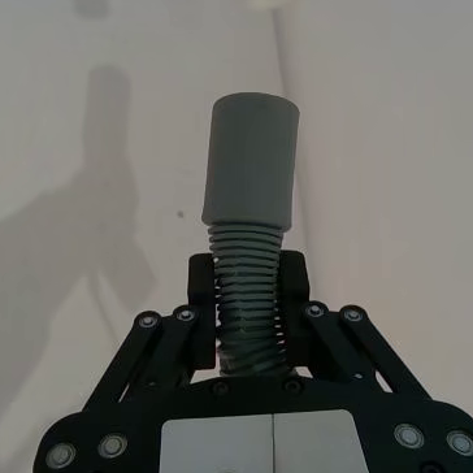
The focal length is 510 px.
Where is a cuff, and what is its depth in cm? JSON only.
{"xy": [251, 157], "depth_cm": 16.5}
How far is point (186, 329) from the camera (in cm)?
15.1
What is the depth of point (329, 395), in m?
0.117
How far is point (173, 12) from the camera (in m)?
0.321
